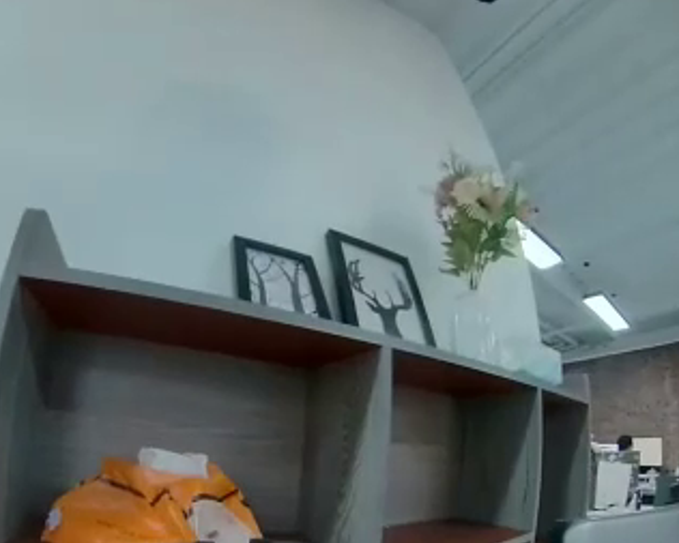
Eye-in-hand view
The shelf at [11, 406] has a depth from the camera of 5.5in.
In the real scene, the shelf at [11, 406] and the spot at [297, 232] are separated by 15.8in, point to point.
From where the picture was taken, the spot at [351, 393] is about 12.3in away.
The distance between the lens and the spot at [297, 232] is 18.7in.
